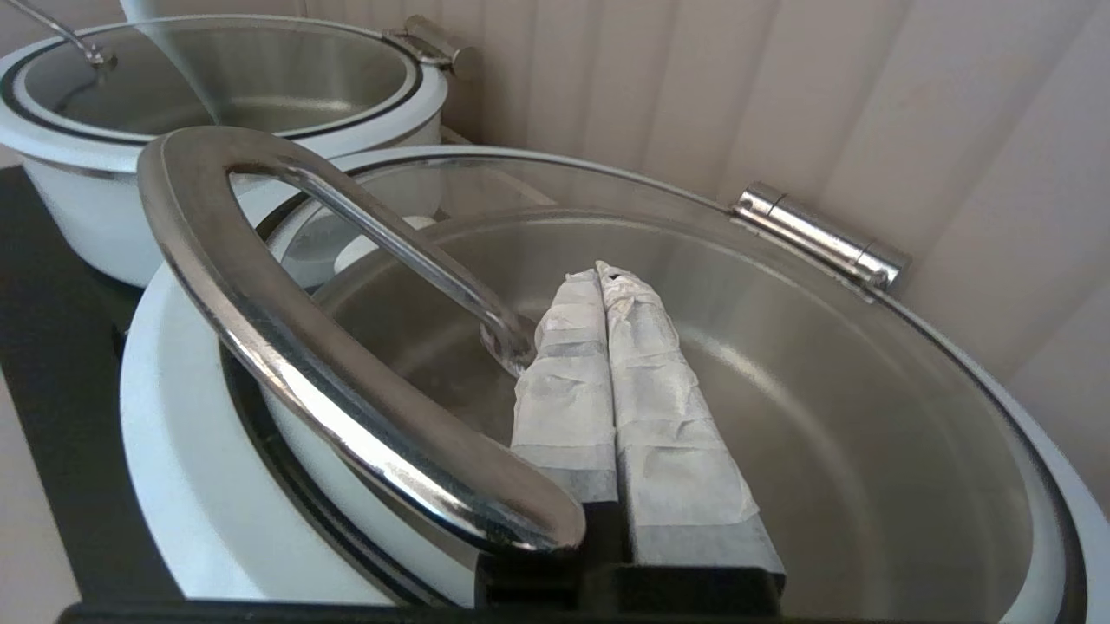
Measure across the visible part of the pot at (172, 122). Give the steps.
Physical size ~ 29.6 cm
Edge pixels: (37, 189), (362, 30)
Apparent size = sqrt((362 - 37)**2 + (189 - 30)**2) = 362 px
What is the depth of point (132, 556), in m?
0.273
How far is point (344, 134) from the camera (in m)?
0.384
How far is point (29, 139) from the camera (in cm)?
34.0
